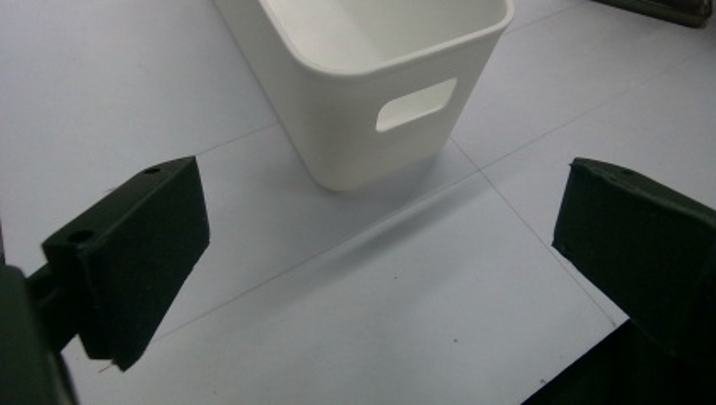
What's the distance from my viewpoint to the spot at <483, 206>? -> about 21.2 cm
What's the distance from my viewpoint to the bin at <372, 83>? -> about 13.2 cm
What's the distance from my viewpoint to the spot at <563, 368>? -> about 17.0 cm
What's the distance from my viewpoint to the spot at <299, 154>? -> about 22.3 cm
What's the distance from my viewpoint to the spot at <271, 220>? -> about 20.0 cm
